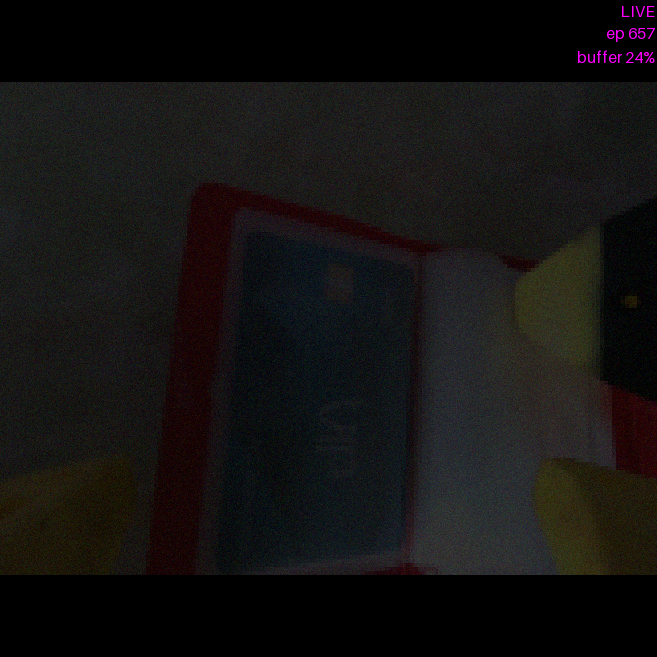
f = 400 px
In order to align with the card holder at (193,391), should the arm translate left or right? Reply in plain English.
left
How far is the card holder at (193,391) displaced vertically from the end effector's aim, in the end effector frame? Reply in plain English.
Around 0.5 in up, I think.
